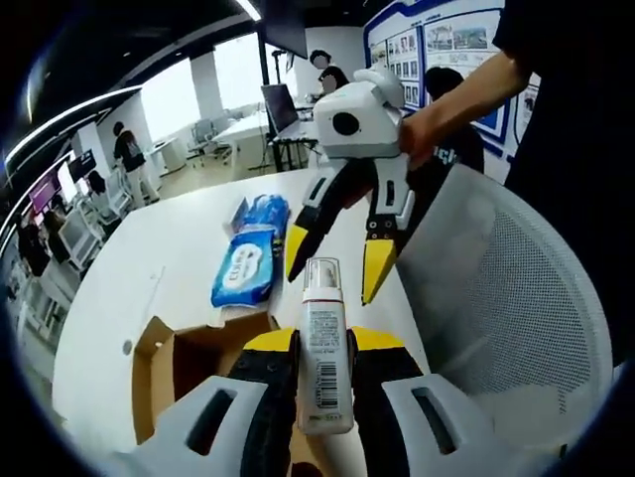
1. Checking: how far is the bottle at (323,343) from my camera right now, in millimetres?
99
2. What depth does the camera see point (463,317) at, in millimetres?
240
3. Of point (207,316) and point (259,191), which has the smaller depth?
point (207,316)
4. What is the distance between the camera and point (477,284), in millimetres?
232
5. Looking at this photo, what's the depth of point (195,130), in millimetres?
3366
